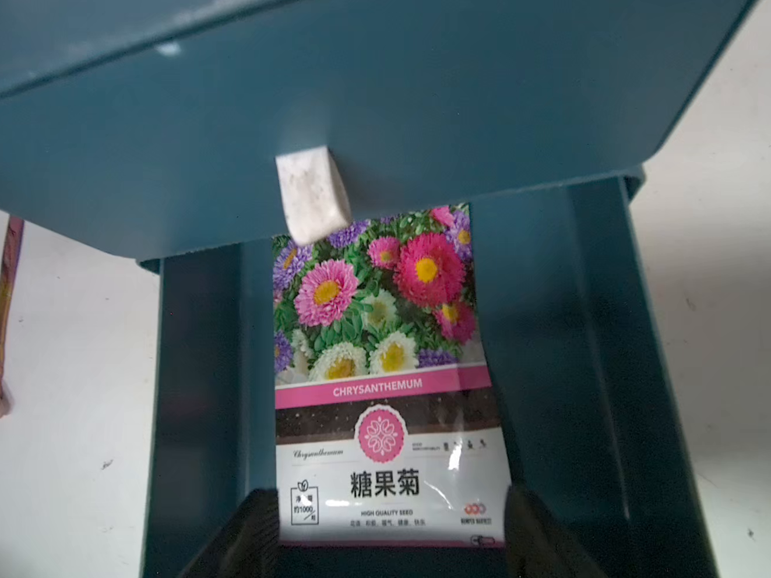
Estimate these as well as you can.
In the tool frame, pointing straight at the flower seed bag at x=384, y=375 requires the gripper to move down.
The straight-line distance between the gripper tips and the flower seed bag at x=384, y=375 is 8.4 centimeters.
